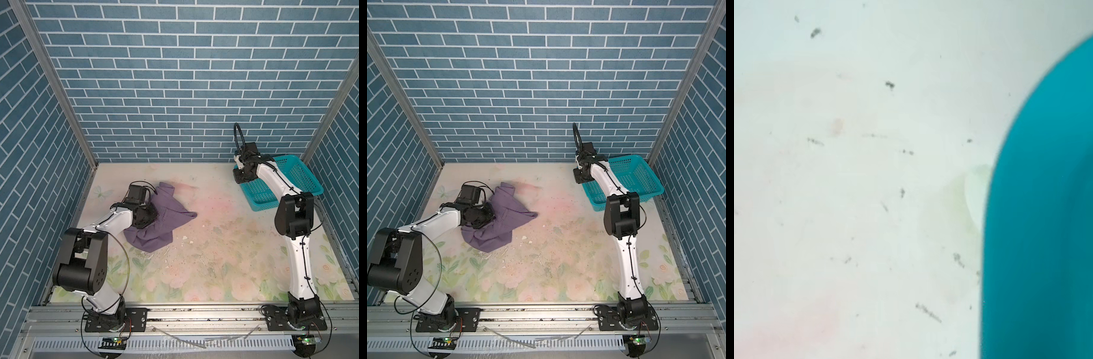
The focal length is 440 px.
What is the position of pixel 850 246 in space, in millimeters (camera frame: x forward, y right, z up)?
(183, -21, -24)

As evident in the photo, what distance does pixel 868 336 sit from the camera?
18.1 cm

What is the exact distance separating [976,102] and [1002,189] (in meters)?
0.104

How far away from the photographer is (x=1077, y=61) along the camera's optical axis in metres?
0.067

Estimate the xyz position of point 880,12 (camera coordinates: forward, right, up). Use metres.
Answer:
(0.181, -0.011, 0.061)

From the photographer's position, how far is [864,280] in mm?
182

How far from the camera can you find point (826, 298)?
0.608 feet

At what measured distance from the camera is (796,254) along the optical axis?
18.8cm

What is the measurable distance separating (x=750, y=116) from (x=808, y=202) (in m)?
0.038

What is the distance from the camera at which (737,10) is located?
19.5cm

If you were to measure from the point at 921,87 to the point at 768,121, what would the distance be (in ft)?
0.195

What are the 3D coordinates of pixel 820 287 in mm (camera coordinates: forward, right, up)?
(186, -31, -38)

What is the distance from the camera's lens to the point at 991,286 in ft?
0.234

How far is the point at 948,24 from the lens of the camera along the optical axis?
0.174m

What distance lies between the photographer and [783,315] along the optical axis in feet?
0.622

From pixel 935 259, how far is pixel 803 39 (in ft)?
0.309
